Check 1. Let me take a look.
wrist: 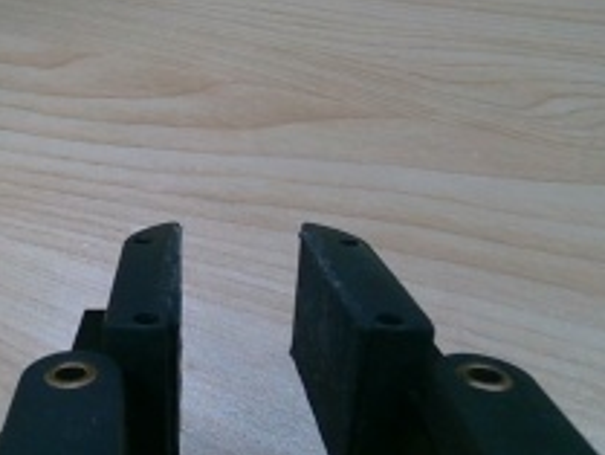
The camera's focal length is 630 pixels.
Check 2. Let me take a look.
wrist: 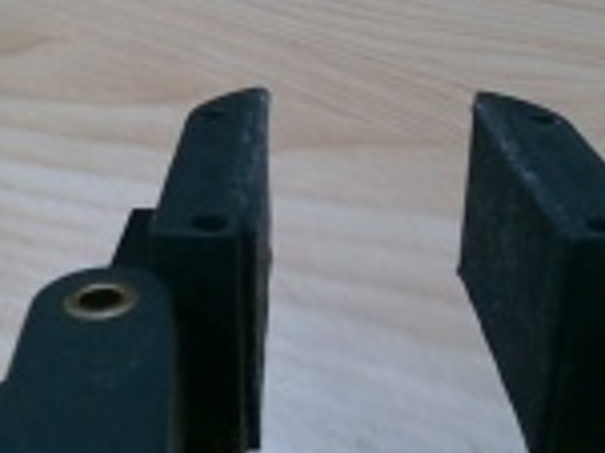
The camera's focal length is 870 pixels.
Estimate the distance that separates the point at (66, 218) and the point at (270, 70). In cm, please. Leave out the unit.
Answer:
6.8
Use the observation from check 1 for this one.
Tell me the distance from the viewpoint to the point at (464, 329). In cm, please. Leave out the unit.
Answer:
15.2
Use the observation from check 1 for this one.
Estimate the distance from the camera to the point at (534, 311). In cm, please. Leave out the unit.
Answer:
15.7
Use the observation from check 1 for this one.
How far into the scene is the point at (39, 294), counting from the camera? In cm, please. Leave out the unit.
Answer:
14.9
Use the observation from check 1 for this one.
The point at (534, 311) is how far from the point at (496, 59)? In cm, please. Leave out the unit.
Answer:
10.2
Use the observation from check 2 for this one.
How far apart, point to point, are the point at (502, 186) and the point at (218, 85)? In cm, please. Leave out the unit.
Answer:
14.6
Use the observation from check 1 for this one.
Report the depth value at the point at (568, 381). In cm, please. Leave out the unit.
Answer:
14.6
